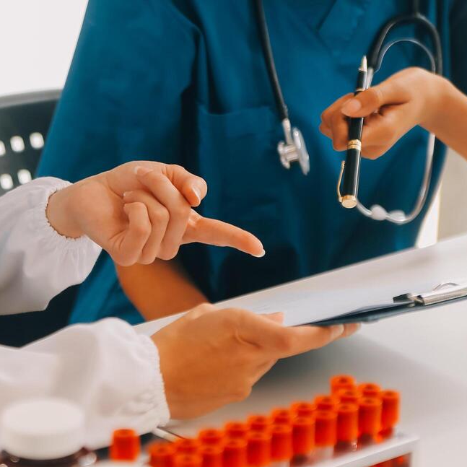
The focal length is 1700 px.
So how far away from us is the black pen at column 352, row 149 in this picture?
Options: 1.54 metres | 0.90 metres
Answer:
1.54 metres
Report the point-to-point distance between the ruffled cuff at column 152, row 389 and the black pen at column 352, row 149.
Options: 0.74 metres | 0.43 metres | 0.25 metres
Answer:
0.43 metres
Which is nearer to the camera, would you say: the point at column 248, row 2 or the ruffled cuff at column 152, row 389?
Options: the point at column 248, row 2 | the ruffled cuff at column 152, row 389
Answer:
the ruffled cuff at column 152, row 389
i need the depth for the point at column 257, row 131
Options: 2.43 metres | 1.24 metres | 1.73 metres | 3.41 metres
Answer:
1.73 metres
How far is the point at column 273, row 73 from me, looking through this camera?
Options: 0.93 metres | 1.69 metres
Answer:
1.69 metres
depth from camera for the point at column 100, row 295
Options: 1.80 metres | 3.91 metres
Answer:
1.80 metres
